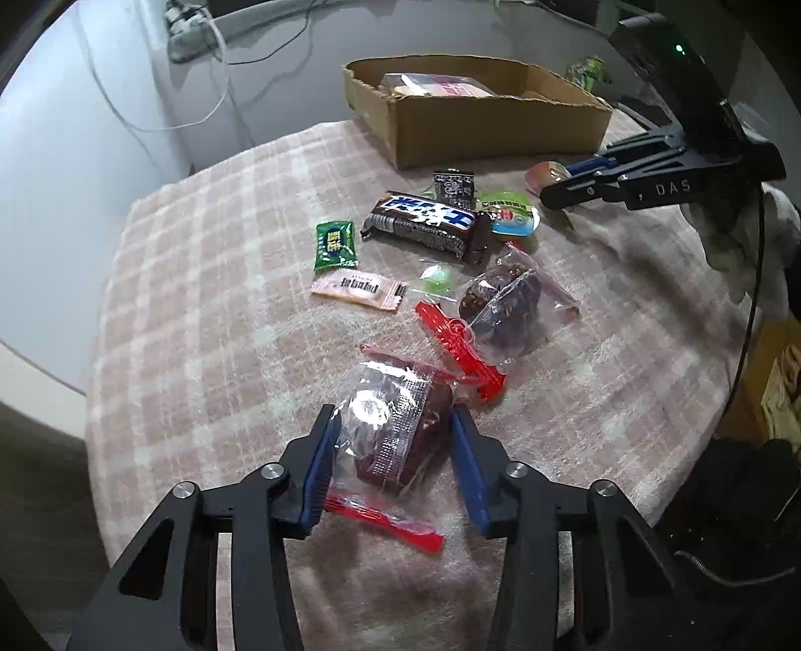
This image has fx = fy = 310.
Locate the black-and-green packet in 3D relative to the camera. Output x, y, z in inches, where the axes are x forward, y right, z up.

(7.2, -1.5, 2.4)

